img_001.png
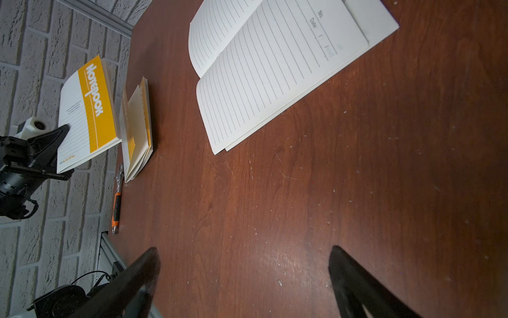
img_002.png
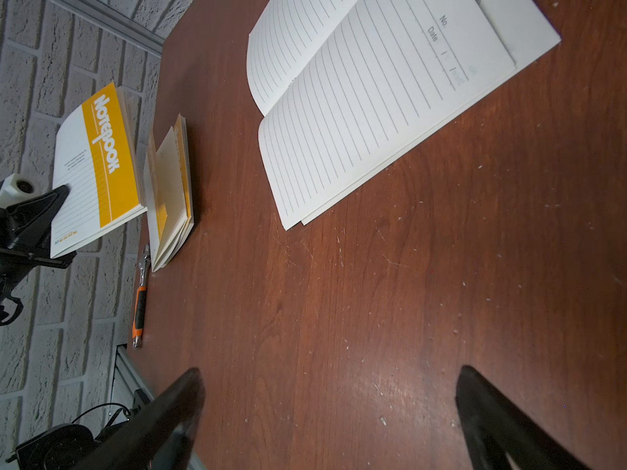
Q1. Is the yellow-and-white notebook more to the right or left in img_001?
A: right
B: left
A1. B

